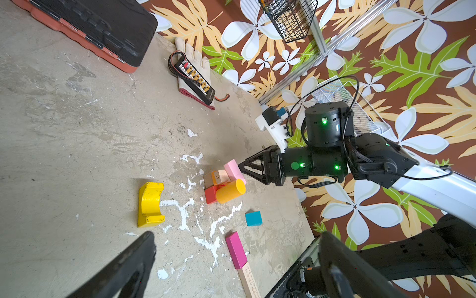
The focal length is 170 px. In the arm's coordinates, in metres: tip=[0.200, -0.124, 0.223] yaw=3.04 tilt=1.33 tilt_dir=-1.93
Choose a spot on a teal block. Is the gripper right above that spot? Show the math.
Teal block: at (253, 217)
Where the gripper would land: (106, 284)
Error right in the image ≈ 0.276 m
Error up in the image ≈ 0.148 m
Image right, in the arm's axes = (cos(yaw), sin(yaw)) = (cos(3.04), sin(3.04)) = (-0.995, 0.101)
Image up, in the arm's axes = (-sin(yaw), cos(yaw)) = (-0.101, -0.995)
Move = error right × image right + error up × image up = 0.276 × (-0.995, 0.101) + 0.148 × (-0.101, -0.995) = (-0.290, -0.119) m
Target = tip + move = (0.200, -0.124) + (-0.290, -0.119) = (-0.090, -0.243) m
Distance to move = √((-0.290)² + (-0.119)²) = 0.313 m
Lined up (within 0.02 m)? 0.313 ≥ 0.02, so no
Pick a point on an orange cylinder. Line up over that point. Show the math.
Orange cylinder: at (233, 189)
Where the gripper would land: (106, 284)
Error right in the image ≈ 0.133 m
Error up in the image ≈ 0.140 m
Image right, in the arm's axes = (cos(yaw), sin(yaw)) = (cos(3.04), sin(3.04)) = (-0.995, 0.101)
Image up, in the arm's axes = (-sin(yaw), cos(yaw)) = (-0.101, -0.995)
Move = error right × image right + error up × image up = 0.133 × (-0.995, 0.101) + 0.140 × (-0.101, -0.995) = (-0.146, -0.126) m
Target = tip + move = (0.200, -0.124) + (-0.146, -0.126) = (0.054, -0.250) m
Distance to move = √((-0.146)² + (-0.126)²) = 0.193 m
Lined up before the move (within 0.02 m)? 0.193 ≥ 0.02, so no
